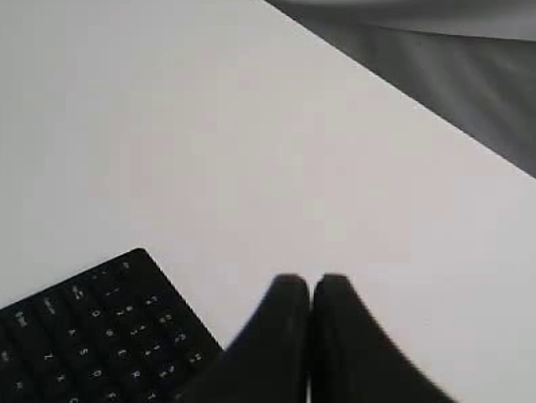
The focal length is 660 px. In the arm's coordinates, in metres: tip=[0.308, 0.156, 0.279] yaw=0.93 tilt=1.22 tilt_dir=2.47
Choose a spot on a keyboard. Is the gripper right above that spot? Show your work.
Keyboard: at (65, 367)
Where the gripper would land: below the image
Offset right in the image ≈ -0.120 m
Offset up in the image ≈ 0.170 m
Image right, in the arm's axes = (cos(yaw), sin(yaw)) = (cos(0.93), sin(0.93)) = (0.598, 0.802)
Image up, in the arm's axes = (-sin(yaw), cos(yaw)) = (-0.802, 0.598)
Move = offset right × image right + offset up × image up = -0.120 × (0.598, 0.802) + 0.170 × (-0.802, 0.598) = (-0.208, 0.005) m
Target = tip + move = (0.308, 0.156) + (-0.208, 0.005) = (0.100, 0.161) m
Distance to move = √((-0.208)² + 0.005²) = 0.208 m
Lined up (within 0.02 m)? 0.208 ≥ 0.02, so no
